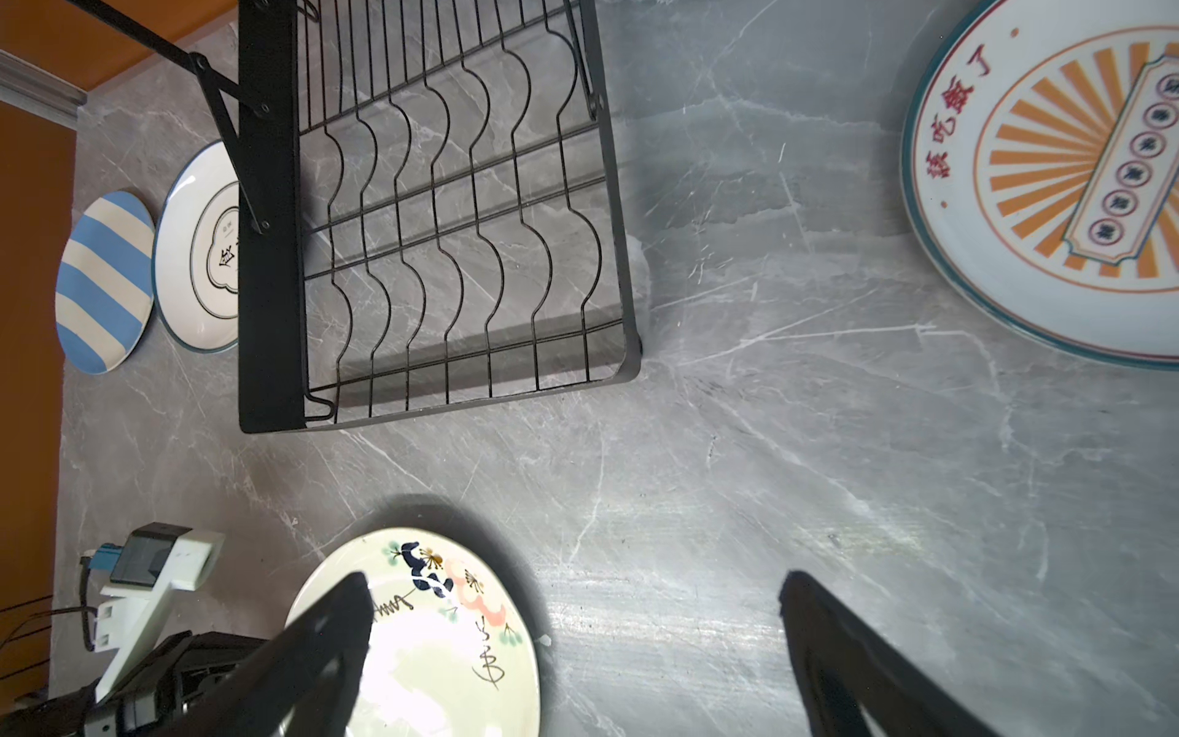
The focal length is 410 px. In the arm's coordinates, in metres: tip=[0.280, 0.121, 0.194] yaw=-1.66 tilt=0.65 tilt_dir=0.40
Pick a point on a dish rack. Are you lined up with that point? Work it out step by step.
Dish rack: pixel (436, 269)
Where the gripper would land if lowered straight down: (676, 473)
Error right in the image: about -0.190 m
Error up in the image: about 0.144 m
Image right, in the arm's axes = (cos(yaw), sin(yaw)) = (cos(-1.66), sin(-1.66)) = (-0.089, -0.996)
Image up, in the arm's axes = (-sin(yaw), cos(yaw)) = (0.996, -0.089)
Move = error right * image right + error up * image up = -0.190 * (-0.089, -0.996) + 0.144 * (0.996, -0.089) = (0.160, 0.176) m
Target = tip + move = (0.280, 0.121) + (0.160, 0.176) = (0.440, 0.297) m
Distance to move = sqrt(0.160^2 + 0.176^2) = 0.238 m
Lined up (within 0.02 m)? 0.238 >= 0.02, so no
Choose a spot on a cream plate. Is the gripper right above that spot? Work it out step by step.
Cream plate: pixel (448, 679)
Where the gripper would land if lowered straight down: (676, 473)
Error right in the image: about -0.170 m
Error up in the image: about -0.152 m
Image right, in the arm's axes = (cos(yaw), sin(yaw)) = (cos(-1.66), sin(-1.66)) = (-0.089, -0.996)
Image up, in the arm's axes = (-sin(yaw), cos(yaw)) = (0.996, -0.089)
Move = error right * image right + error up * image up = -0.170 * (-0.089, -0.996) + (-0.152) * (0.996, -0.089) = (-0.136, 0.183) m
Target = tip + move = (0.280, 0.121) + (-0.136, 0.183) = (0.144, 0.304) m
Distance to move = sqrt((-0.136)^2 + 0.183^2) = 0.228 m
Lined up (within 0.02 m)? 0.228 >= 0.02, so no
